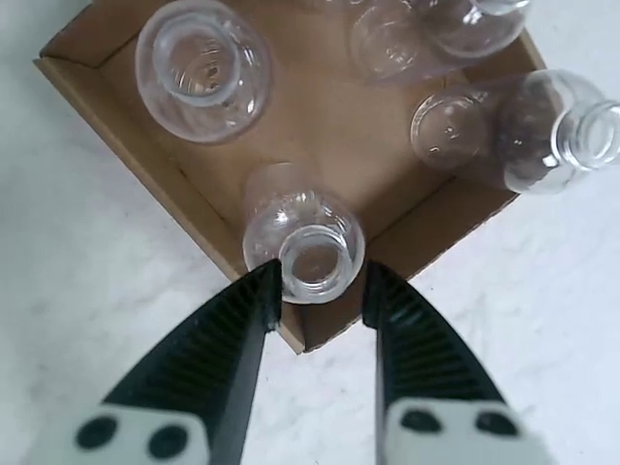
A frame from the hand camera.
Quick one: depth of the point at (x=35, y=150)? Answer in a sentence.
The point at (x=35, y=150) lies at roughly 21.5cm from the camera.
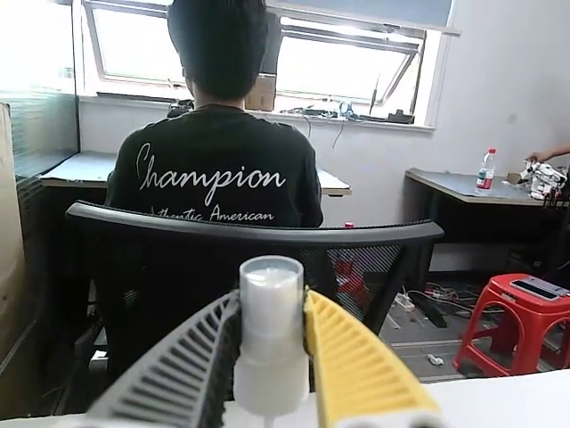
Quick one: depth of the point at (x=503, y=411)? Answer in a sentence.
The point at (x=503, y=411) lies at roughly 44.4cm from the camera.
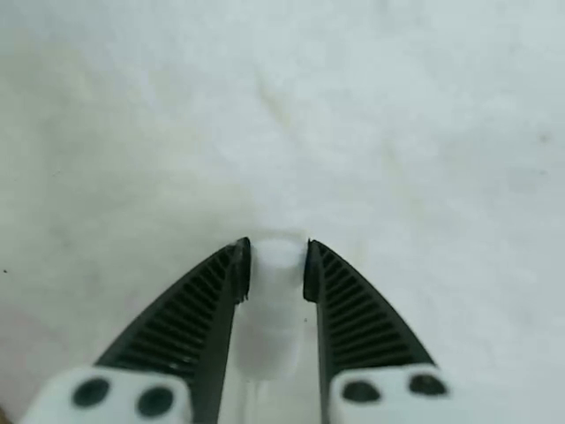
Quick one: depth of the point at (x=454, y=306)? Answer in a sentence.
The point at (x=454, y=306) lies at roughly 14.2cm from the camera.
